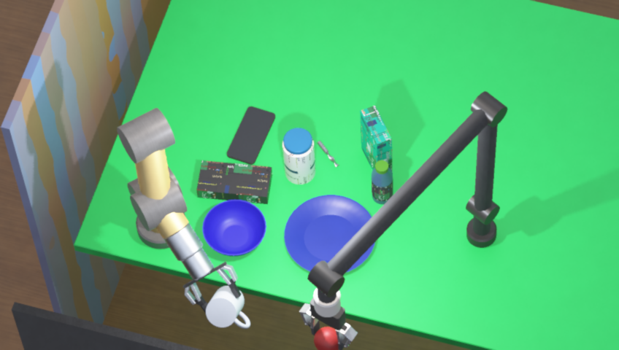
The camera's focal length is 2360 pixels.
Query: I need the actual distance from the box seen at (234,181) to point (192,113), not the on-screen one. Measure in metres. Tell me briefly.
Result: Straight line: 0.24m.
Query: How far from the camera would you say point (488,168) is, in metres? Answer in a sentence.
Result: The camera is 5.13m from point (488,168).
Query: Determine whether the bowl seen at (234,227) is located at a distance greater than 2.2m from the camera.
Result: yes
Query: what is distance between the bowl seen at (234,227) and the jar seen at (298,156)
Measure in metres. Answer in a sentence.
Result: My estimate is 0.23m.
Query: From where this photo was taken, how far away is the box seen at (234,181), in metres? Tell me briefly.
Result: Looks like 5.48m.
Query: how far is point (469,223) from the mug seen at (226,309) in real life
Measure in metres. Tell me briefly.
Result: 0.62m
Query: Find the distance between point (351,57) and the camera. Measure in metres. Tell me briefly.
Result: Maybe 5.69m.
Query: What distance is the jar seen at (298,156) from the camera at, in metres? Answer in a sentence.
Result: It's 5.40m away.
